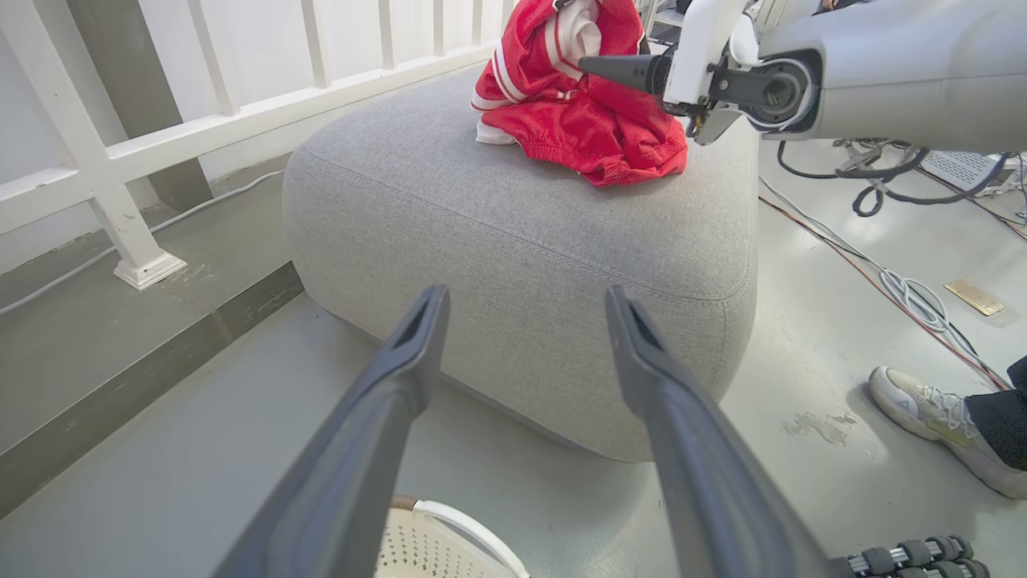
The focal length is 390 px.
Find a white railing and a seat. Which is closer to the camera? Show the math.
White railing: pixel (103, 160), depth ≈ 46.7 cm
Seat: pixel (521, 225), depth ≈ 35.8 cm
Compare the depths: 35.8 < 46.7
Closer: seat
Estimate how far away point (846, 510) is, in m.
0.521
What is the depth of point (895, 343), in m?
0.798
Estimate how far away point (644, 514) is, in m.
0.492
